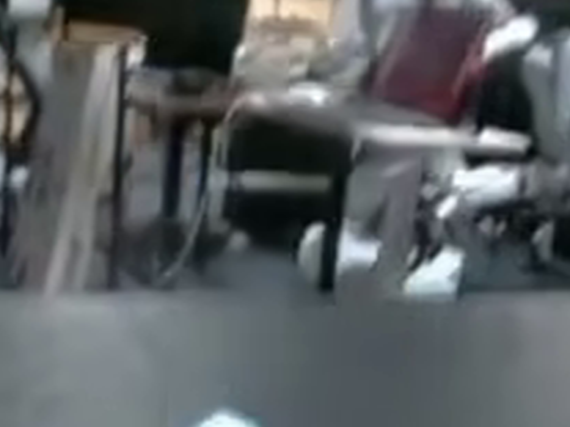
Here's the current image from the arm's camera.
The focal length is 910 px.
Of the two, the spot at pixel (x=458, y=219) and the spot at pixel (x=408, y=387), which one is farther back? Answer: the spot at pixel (x=458, y=219)
Report the depth value at the spot at pixel (x=403, y=276). Answer: around 6.4 ft
Which is nearer to us in this shot, the spot at pixel (x=411, y=249) or the spot at pixel (x=557, y=353)? Answer: the spot at pixel (x=557, y=353)
Let me know the depth of the spot at pixel (x=207, y=202). Answer: around 13.8 ft
Could you estimate how far the spot at pixel (x=216, y=48) is from the camera? Answer: around 11.0 ft
Distance from the spot at pixel (x=408, y=387) to the spot at pixel (x=411, y=249)? Answer: around 4.7 ft
